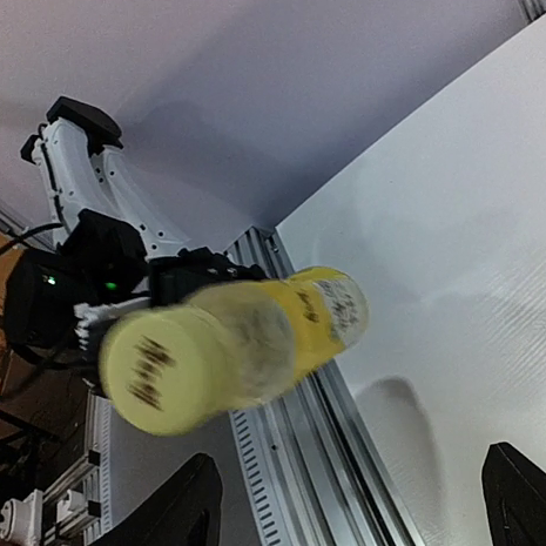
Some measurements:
1. Whether the yellow bottle is to the gripper's right.
(A) No
(B) Yes
A
2. Checking: how far is the yellow bottle from my camera right now?
(A) 7 in
(B) 5 in
(C) 3 in
(D) 2 in
C
3. Up or down in the image to point at the yellow bottle?
(A) up
(B) down
A
